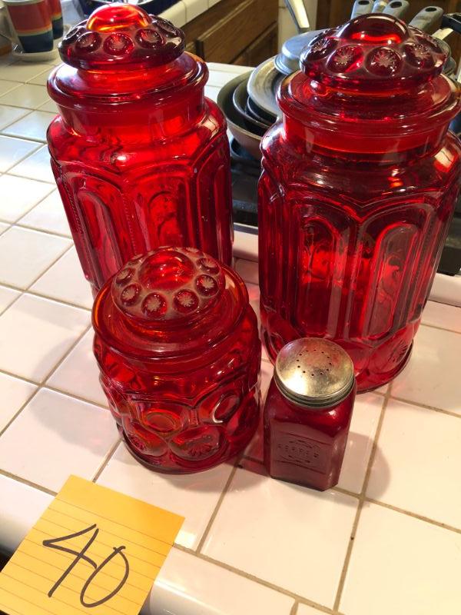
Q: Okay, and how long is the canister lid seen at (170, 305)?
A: roughly 11.3 cm
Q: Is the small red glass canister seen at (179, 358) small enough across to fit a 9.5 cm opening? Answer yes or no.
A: no
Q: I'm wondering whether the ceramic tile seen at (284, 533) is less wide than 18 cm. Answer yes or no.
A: yes
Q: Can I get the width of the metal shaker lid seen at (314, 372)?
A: roughly 5.8 cm
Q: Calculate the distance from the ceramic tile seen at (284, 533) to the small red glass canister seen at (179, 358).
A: roughly 16.9 cm
